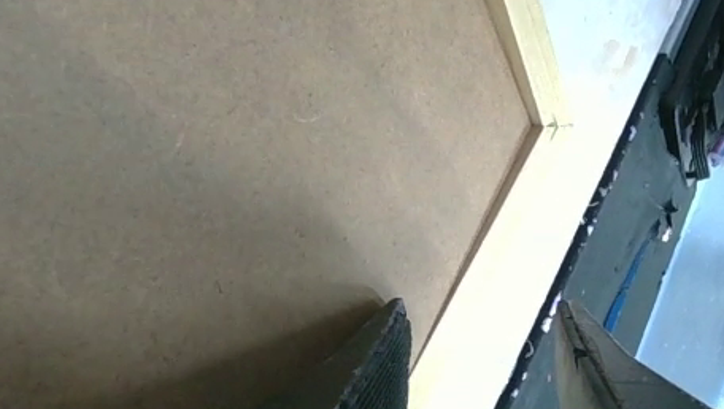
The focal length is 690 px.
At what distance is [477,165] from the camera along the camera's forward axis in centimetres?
18.9

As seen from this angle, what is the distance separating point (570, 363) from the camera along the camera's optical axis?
4.41 inches

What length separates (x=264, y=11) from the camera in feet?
0.394

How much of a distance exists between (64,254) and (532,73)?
0.448ft

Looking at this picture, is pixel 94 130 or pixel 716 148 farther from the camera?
pixel 716 148

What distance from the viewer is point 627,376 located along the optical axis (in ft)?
0.310

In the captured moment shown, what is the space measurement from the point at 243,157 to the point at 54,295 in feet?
0.121

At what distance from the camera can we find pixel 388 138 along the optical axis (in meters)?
0.154

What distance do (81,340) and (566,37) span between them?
0.178 meters

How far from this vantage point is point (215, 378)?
126 millimetres

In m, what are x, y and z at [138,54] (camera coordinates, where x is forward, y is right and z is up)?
(0.104, -0.031, 0.021)

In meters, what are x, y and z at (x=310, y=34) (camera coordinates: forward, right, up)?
(0.130, -0.009, 0.031)

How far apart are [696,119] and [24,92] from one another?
0.320m

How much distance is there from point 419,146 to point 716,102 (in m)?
0.246

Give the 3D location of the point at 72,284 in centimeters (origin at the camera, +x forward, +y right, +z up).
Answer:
(10.4, -4.0, -1.1)

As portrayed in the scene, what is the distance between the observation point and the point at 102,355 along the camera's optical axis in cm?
10.9

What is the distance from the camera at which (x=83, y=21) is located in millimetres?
98

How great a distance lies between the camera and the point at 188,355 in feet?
0.398

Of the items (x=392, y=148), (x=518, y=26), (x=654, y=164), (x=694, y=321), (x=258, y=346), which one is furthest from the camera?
(x=694, y=321)

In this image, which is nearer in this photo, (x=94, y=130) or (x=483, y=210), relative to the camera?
(x=94, y=130)

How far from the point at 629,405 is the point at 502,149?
4.86 inches

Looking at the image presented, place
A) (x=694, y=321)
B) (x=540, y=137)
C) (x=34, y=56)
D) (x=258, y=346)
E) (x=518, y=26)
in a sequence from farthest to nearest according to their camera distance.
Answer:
1. (x=694, y=321)
2. (x=540, y=137)
3. (x=518, y=26)
4. (x=258, y=346)
5. (x=34, y=56)

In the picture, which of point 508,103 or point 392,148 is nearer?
point 392,148
